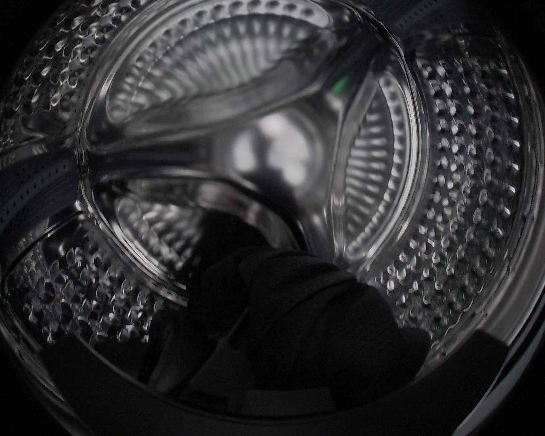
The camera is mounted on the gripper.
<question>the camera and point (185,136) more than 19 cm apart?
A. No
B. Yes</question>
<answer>A.</answer>
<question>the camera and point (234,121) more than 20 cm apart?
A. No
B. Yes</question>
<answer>A.</answer>
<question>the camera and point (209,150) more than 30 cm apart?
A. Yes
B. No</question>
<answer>B.</answer>
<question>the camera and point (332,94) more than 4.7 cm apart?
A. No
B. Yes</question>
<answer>B.</answer>
